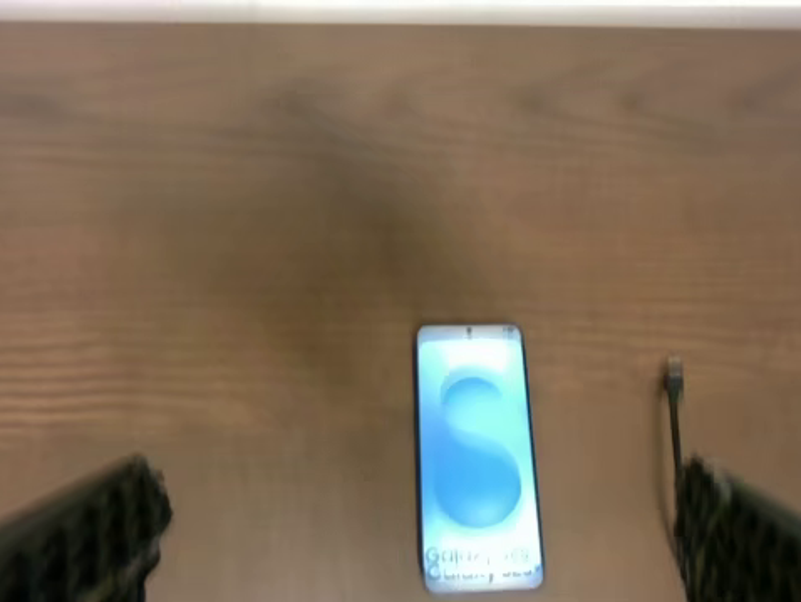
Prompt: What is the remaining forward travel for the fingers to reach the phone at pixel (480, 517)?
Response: 0.172 meters.

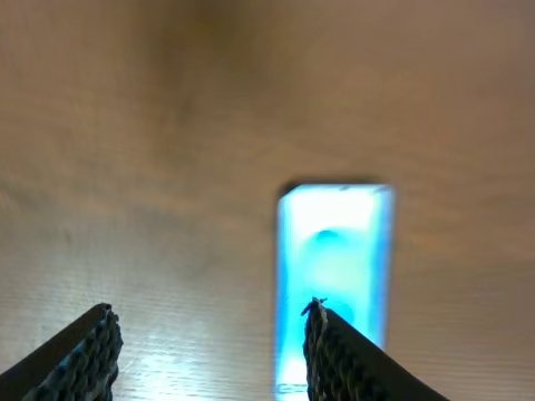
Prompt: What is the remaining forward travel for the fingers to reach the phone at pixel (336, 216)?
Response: 0.136 meters.

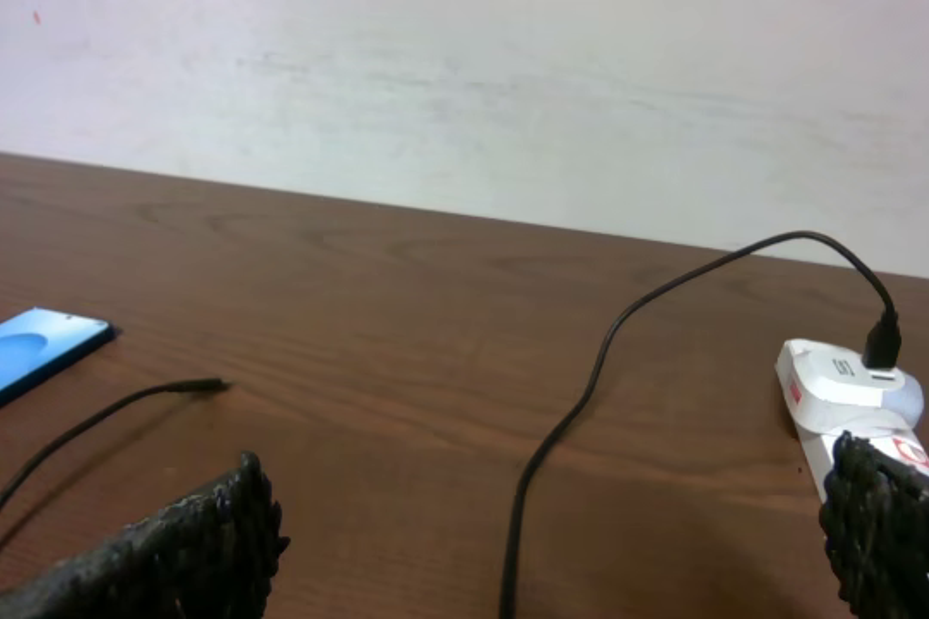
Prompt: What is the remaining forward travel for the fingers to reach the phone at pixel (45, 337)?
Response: 0.262 meters.

